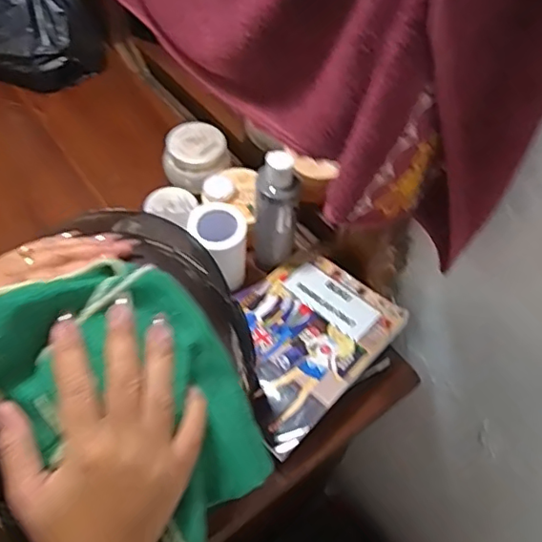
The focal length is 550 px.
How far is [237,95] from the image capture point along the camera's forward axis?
24.68 inches

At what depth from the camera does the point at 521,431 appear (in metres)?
0.929

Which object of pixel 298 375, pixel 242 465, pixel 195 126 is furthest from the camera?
pixel 195 126

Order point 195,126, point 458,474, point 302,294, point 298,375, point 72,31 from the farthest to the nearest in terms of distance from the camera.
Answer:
point 458,474 > point 72,31 > point 195,126 > point 302,294 > point 298,375

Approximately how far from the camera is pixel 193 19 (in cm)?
62.9

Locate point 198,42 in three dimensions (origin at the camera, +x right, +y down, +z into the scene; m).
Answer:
(-0.084, -0.263, 0.635)

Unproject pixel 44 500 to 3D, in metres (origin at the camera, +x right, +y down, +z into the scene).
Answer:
(-0.134, 0.136, 0.330)

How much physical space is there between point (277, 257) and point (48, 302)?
1.175 feet

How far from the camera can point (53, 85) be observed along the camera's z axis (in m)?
0.871

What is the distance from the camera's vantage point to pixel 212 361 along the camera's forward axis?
389 mm

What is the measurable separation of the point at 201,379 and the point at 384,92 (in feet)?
0.753

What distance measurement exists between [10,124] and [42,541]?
0.684 m

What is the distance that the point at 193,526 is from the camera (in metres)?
0.369

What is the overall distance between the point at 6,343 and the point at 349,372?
1.154 feet

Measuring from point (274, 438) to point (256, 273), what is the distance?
0.219 meters

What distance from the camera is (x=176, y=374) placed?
1.199 feet

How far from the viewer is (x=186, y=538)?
1.206ft

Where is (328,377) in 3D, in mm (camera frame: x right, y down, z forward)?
(60, 111, 582)

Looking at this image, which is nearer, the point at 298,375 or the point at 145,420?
the point at 145,420

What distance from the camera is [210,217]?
626 mm

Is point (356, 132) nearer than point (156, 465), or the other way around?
point (156, 465)

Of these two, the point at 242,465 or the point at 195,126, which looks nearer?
the point at 242,465
